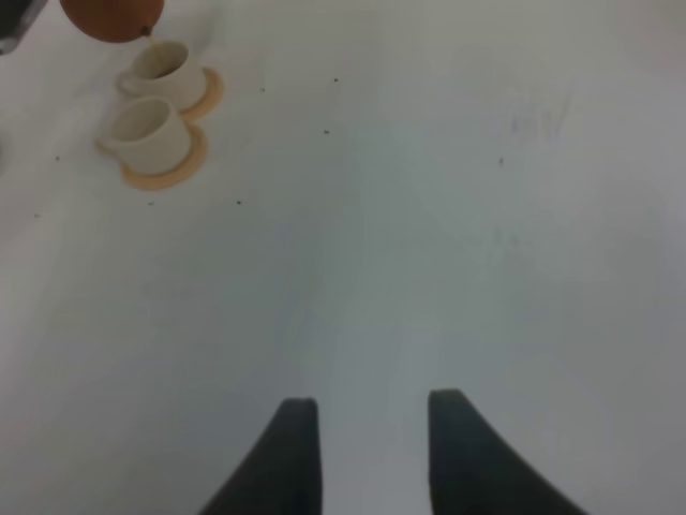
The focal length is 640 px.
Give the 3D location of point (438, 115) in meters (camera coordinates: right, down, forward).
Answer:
(0.072, -0.107, 0.475)

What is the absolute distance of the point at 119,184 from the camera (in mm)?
504

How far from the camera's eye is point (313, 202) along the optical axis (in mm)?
446

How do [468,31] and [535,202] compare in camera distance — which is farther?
[468,31]

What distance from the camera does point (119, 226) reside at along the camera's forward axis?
0.473 meters

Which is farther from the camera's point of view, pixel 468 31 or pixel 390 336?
pixel 468 31

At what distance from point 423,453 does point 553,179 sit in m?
0.197

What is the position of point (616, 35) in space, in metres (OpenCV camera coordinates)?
(0.207, -0.169, 0.488)

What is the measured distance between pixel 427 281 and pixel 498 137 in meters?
0.130

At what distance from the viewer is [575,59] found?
1.580ft

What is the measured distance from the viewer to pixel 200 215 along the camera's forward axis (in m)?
0.463

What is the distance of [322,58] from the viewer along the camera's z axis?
552mm

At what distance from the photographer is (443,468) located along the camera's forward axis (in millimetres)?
103

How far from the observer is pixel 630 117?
43.3 centimetres

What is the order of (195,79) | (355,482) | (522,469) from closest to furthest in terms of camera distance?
(522,469) < (355,482) < (195,79)

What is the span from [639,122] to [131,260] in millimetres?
353

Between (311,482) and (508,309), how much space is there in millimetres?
274

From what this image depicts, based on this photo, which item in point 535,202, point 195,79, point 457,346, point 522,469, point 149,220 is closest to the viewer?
point 522,469

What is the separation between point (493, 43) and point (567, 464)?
34.1cm

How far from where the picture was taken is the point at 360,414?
1.114 feet

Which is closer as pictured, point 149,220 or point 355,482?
point 355,482

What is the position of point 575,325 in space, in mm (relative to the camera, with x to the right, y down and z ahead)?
(125, 34, 346)

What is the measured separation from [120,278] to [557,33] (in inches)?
14.72
